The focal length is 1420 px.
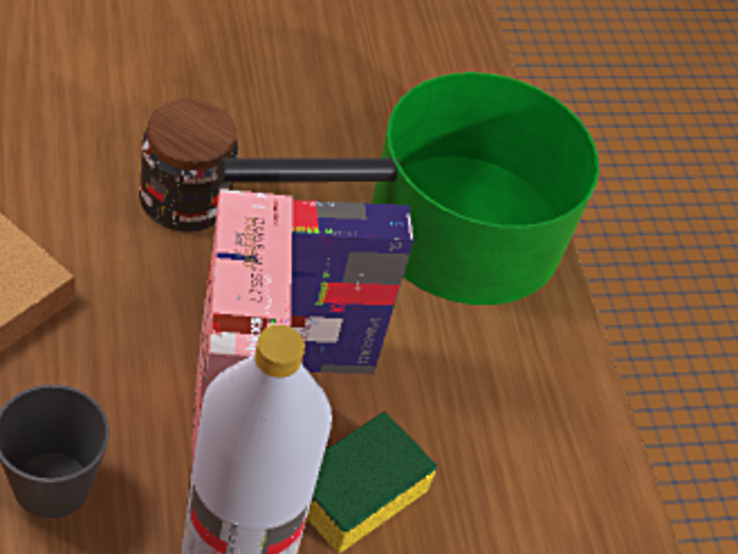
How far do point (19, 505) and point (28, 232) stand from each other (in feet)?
0.957

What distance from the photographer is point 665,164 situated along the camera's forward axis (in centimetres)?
267.4

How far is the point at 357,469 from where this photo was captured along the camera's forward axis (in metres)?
1.160

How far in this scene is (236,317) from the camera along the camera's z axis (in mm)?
1004

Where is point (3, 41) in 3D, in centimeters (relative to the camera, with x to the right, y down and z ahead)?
(-38.2, -24.6, 146.5)

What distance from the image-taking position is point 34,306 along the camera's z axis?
121.8 centimetres

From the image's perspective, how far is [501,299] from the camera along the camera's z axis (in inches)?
52.98

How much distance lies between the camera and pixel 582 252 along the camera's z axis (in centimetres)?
249.7

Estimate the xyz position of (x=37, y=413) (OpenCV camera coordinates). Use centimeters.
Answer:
(-26.7, 11.0, 112.7)

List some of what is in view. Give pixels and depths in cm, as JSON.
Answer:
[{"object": "cup", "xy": [50, 447], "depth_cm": 115.8}, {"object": "pot", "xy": [472, 171], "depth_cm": 145.3}, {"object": "jar", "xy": [185, 162], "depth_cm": 126.8}]

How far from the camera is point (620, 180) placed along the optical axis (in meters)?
2.627

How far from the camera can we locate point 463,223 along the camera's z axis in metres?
1.260

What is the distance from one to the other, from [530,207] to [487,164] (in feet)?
0.219

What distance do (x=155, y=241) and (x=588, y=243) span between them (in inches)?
52.01
